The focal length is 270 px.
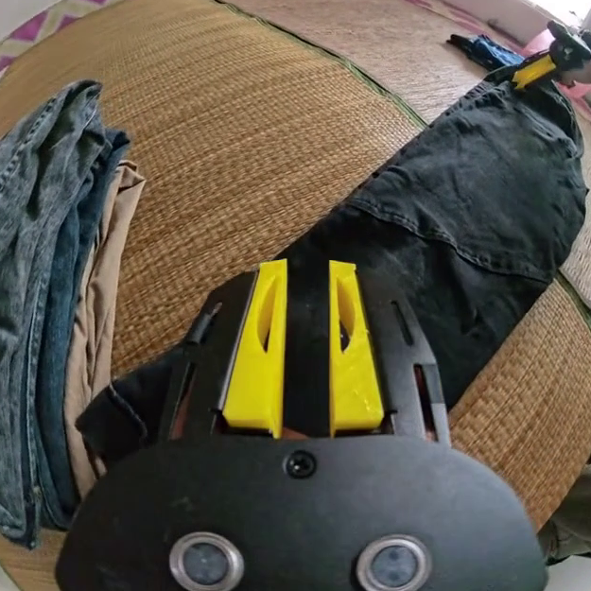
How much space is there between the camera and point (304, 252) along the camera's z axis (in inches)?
12.04

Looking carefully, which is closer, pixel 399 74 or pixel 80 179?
pixel 80 179

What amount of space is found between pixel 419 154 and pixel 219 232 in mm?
337

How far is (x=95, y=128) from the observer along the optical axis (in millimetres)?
230

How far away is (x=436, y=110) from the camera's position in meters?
0.444

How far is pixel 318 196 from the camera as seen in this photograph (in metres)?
0.341

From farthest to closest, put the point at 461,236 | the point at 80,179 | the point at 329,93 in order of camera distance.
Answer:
1. the point at 329,93
2. the point at 461,236
3. the point at 80,179

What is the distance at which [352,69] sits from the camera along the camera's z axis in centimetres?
46.2

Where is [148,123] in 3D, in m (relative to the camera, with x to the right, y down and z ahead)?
(-0.280, -0.307, 0.384)

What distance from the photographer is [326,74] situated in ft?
1.457

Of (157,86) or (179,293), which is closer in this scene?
(179,293)

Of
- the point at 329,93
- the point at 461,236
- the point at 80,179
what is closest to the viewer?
the point at 80,179

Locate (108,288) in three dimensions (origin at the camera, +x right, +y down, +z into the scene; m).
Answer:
(-0.225, -0.001, 0.278)

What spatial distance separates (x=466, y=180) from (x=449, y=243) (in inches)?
6.27

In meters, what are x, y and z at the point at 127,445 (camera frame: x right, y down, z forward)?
(-0.167, 0.154, 0.215)

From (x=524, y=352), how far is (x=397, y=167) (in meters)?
0.328

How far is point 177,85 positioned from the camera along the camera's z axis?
1.399ft

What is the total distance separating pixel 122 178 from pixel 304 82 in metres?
0.395

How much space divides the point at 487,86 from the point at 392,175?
2.039ft

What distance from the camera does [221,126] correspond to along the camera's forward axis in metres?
0.381

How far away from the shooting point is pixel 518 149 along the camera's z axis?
412 mm
